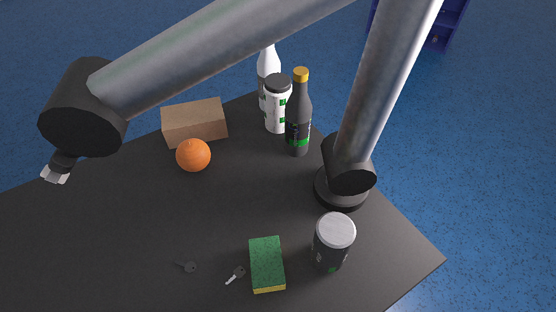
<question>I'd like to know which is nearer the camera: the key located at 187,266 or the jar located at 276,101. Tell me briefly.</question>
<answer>Should be the key.</answer>
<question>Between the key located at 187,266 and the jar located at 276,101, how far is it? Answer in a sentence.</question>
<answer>It's about 39.6cm.</answer>
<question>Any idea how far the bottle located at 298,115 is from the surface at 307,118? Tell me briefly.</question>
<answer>About 2.5cm, straight-line.</answer>
